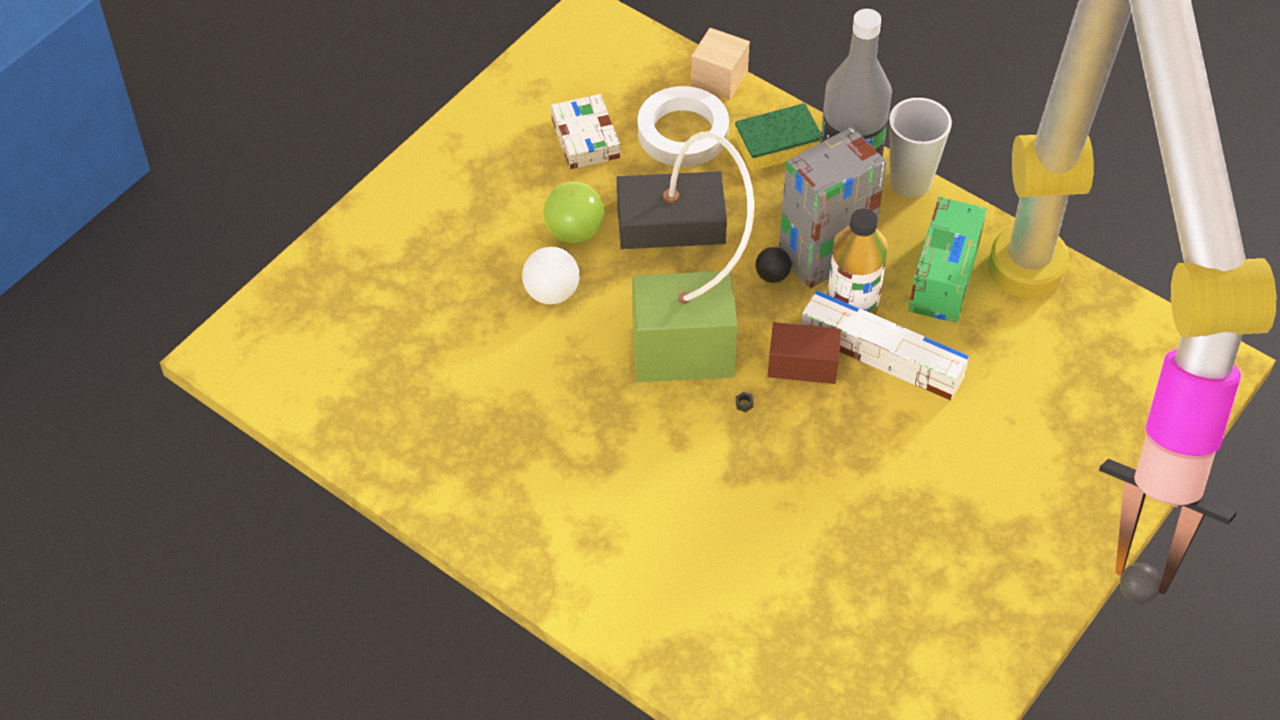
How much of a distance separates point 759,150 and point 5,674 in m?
1.389

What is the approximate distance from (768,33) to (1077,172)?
1581 mm

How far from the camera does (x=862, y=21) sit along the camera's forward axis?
2.250m

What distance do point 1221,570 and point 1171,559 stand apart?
1.179 meters

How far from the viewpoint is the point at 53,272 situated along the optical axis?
3433 mm

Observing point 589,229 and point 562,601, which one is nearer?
point 562,601

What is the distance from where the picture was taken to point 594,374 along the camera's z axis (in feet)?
7.684

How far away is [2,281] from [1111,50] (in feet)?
6.696

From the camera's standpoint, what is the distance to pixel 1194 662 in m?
3.004

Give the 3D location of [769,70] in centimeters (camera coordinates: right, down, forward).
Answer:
(23.5, -52.5, 370.0)

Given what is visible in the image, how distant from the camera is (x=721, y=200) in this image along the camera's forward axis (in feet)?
7.978

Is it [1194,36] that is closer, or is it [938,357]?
[1194,36]

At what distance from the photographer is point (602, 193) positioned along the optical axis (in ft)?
8.202

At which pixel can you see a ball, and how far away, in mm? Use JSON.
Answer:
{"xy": [1140, 583], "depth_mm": 1996}

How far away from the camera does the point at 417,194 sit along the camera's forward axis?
2.500m

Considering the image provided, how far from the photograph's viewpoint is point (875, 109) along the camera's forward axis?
232.5 cm

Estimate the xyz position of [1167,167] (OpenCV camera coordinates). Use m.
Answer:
(0.483, -0.176, 1.867)

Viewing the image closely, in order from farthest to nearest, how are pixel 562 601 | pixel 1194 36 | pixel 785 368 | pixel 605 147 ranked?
1. pixel 605 147
2. pixel 785 368
3. pixel 562 601
4. pixel 1194 36
